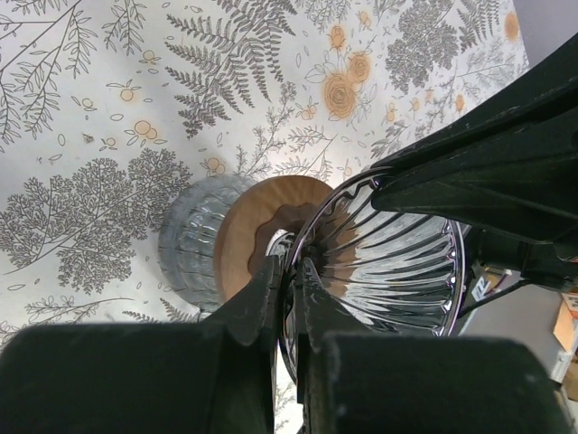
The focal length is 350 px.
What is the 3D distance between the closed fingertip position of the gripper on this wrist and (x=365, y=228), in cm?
5.8

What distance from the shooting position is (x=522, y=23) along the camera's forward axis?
0.545 meters

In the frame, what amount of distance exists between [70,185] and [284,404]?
28.3 centimetres

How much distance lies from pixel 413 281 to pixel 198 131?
0.645ft

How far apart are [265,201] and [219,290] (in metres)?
0.055

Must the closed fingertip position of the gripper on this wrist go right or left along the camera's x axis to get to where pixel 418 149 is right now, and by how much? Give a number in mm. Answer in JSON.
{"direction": "right", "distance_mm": 54}

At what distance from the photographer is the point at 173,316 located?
28.6cm

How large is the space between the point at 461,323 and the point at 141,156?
49.8 cm

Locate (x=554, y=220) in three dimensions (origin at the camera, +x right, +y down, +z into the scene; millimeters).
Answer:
(110, 0, 145)

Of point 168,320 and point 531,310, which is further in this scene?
point 531,310

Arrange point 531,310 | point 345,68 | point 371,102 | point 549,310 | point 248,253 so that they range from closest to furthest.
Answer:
1. point 248,253
2. point 345,68
3. point 371,102
4. point 531,310
5. point 549,310

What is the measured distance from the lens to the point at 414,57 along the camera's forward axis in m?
0.413

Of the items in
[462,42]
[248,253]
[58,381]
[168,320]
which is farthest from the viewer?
[462,42]

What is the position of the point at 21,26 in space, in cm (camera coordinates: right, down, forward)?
(-16.5, -11.9, 21.5)

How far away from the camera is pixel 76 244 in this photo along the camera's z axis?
243 mm

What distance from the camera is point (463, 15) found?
457mm

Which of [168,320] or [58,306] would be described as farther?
[168,320]

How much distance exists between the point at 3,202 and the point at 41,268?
0.155ft

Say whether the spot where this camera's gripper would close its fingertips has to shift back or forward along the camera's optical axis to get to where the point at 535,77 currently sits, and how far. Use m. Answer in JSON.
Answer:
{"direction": "back", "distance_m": 0.030}

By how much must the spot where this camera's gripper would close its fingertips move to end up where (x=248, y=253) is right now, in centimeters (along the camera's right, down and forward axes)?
(-2.1, -0.1, 4.5)

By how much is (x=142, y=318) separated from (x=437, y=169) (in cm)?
23.9

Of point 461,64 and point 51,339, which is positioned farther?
point 461,64

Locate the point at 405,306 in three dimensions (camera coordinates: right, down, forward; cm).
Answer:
(6.2, 4.7, 18.9)

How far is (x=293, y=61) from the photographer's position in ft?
1.060

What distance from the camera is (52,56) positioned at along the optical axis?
0.736 feet

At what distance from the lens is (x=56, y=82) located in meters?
0.227

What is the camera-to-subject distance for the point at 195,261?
0.238 m
